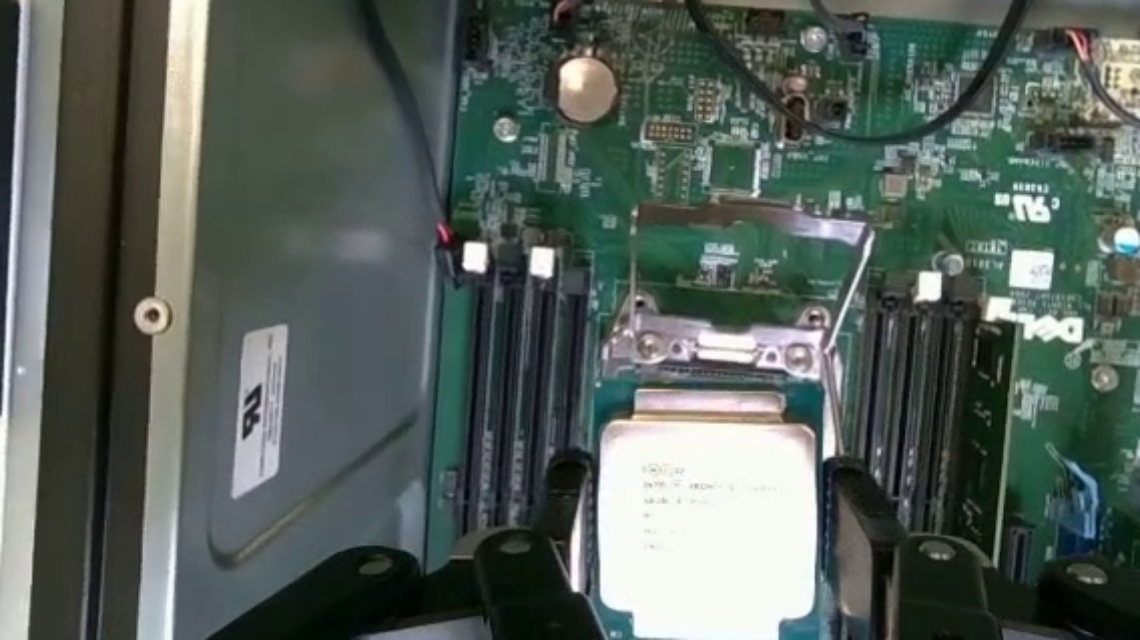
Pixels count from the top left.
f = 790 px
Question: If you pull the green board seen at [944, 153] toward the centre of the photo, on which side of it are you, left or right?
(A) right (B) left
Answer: (B)

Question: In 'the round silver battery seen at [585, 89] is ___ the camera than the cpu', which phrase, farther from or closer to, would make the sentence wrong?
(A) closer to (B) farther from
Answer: (A)

